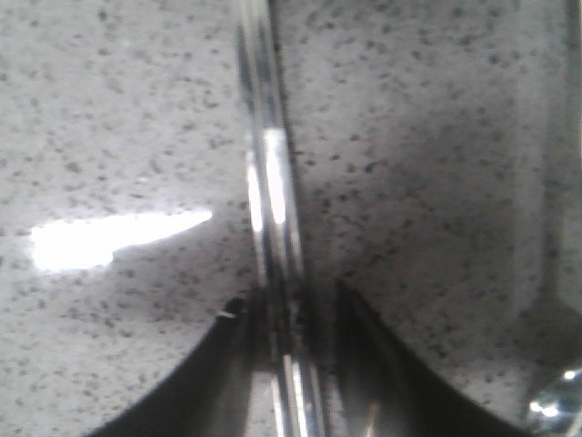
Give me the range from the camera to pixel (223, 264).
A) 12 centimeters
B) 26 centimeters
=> A
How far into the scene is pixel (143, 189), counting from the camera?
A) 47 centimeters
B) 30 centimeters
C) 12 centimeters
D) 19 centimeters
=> C
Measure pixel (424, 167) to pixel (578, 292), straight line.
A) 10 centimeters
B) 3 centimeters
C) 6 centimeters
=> C
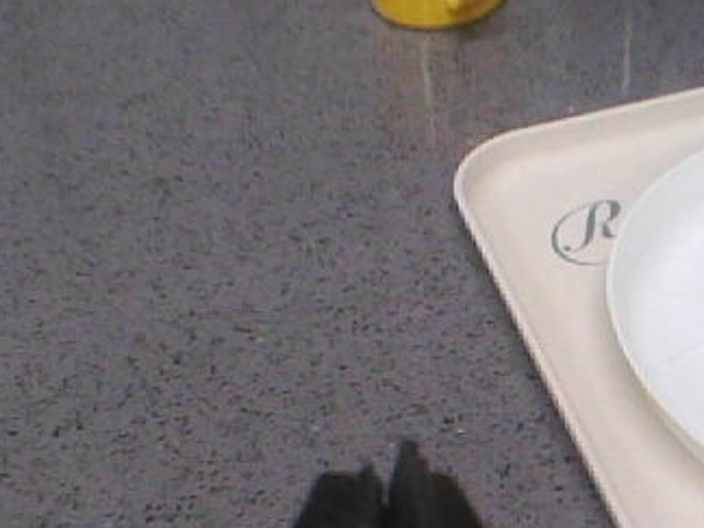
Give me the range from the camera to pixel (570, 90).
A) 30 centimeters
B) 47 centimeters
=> B
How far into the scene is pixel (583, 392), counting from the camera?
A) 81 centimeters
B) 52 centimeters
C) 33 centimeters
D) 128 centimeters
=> C
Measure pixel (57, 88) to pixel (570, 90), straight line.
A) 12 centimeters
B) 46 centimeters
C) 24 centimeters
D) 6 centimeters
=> C
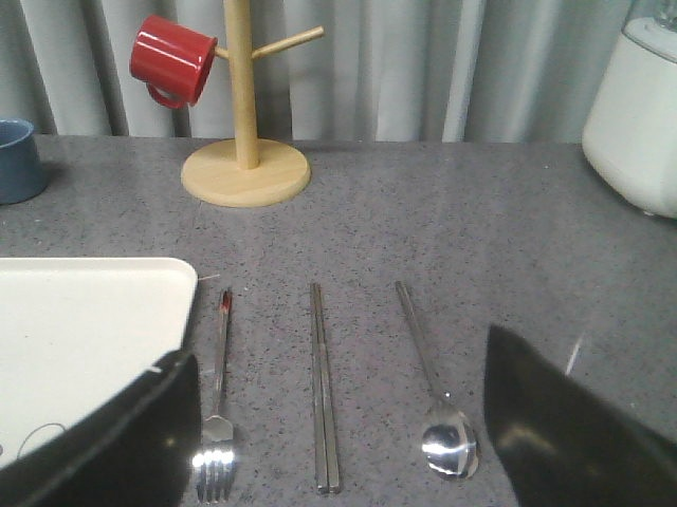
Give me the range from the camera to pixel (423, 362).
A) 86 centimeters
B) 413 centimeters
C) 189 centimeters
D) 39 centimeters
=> D
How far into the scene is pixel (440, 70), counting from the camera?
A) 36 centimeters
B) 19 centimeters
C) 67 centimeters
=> C
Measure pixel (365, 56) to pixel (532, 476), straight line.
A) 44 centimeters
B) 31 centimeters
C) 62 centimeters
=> C
